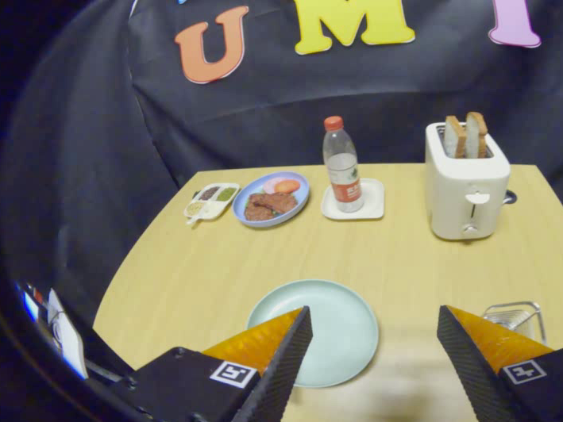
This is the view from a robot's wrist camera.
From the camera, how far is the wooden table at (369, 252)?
roughly 0.443 m
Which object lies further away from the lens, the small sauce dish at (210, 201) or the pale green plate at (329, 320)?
the small sauce dish
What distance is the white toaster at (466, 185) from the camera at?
roughly 0.294 m
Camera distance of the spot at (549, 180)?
roughly 0.493 m
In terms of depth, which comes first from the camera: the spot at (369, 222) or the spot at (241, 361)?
the spot at (241, 361)
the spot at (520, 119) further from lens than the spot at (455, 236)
yes
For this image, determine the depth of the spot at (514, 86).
roughly 0.400 m
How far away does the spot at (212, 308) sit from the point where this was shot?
roughly 0.451 m
